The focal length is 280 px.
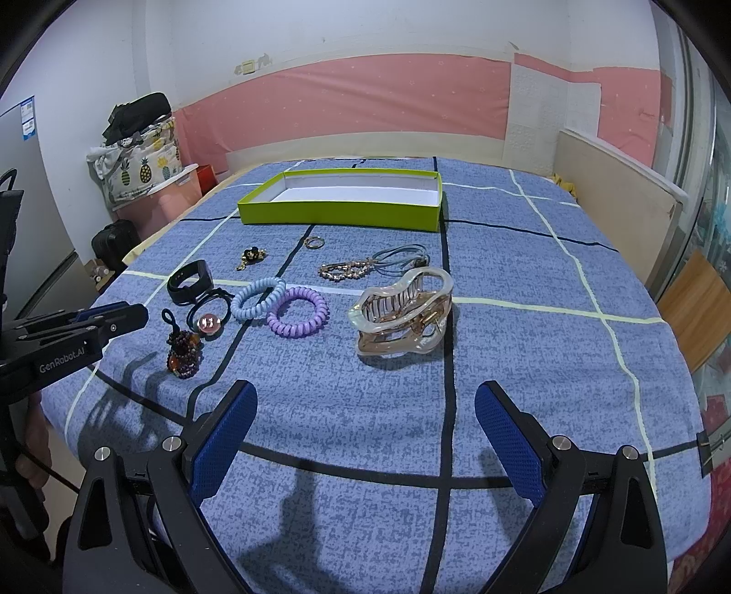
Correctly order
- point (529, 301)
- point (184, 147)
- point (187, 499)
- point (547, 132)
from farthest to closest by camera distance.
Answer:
point (184, 147)
point (547, 132)
point (529, 301)
point (187, 499)

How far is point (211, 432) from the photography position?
2.81 inches

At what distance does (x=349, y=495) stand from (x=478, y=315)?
166 mm

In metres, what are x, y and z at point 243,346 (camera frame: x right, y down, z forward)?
(-0.095, 0.031, 0.205)

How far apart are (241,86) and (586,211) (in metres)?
1.994

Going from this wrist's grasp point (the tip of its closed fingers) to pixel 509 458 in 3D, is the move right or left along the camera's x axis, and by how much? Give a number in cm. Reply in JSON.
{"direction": "right", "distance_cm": 4.7}

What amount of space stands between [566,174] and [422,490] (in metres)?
1.531

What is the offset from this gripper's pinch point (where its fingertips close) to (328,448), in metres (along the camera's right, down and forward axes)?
(-0.021, 0.043, 0.015)

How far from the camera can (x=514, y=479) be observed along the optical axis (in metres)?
0.068

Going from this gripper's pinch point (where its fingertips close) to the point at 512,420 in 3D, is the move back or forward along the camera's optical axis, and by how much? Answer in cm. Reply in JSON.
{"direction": "back", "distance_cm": 5.2}

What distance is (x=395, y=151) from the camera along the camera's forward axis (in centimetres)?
138.8

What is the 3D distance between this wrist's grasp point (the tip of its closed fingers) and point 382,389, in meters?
0.051

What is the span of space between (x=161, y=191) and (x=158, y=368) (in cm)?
141.1

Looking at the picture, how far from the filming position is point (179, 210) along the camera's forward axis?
1232 mm

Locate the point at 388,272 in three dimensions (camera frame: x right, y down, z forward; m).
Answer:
(0.023, -0.034, 0.268)

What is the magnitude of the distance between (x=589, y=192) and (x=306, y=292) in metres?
1.266

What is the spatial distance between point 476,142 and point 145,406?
1640 mm

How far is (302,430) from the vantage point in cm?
14.9

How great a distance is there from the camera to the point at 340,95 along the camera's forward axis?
1.209 meters

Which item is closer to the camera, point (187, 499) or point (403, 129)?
point (187, 499)

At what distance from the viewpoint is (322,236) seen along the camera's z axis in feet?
1.065

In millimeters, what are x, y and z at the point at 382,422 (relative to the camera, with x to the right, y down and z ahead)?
(10, 66, 150)

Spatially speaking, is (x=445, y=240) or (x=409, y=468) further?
(x=445, y=240)

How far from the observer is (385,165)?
520 millimetres

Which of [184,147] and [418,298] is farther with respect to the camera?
[184,147]

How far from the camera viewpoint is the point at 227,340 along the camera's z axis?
0.693ft

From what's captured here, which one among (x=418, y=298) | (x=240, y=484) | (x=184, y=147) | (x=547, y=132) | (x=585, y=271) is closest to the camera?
(x=240, y=484)
